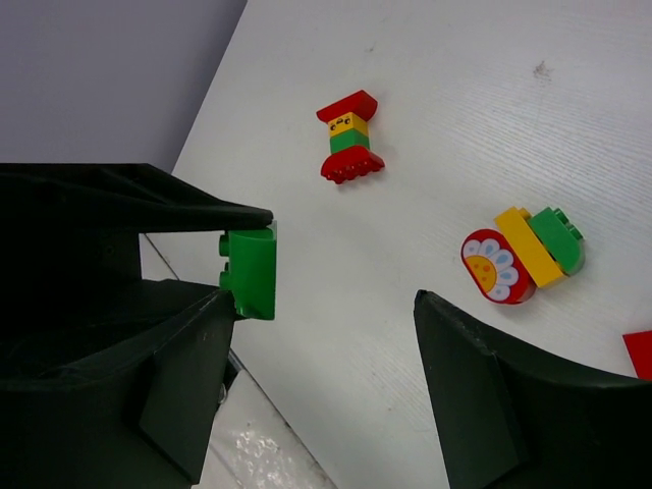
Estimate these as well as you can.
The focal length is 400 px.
Could you check if the green lego near (248, 275) is to the left or right of the yellow brick near (544, 270) in this image? left
depth check: moving the green lego near (248, 275) to the yellow brick near (544, 270), does it go closer to the camera or farther from it? farther
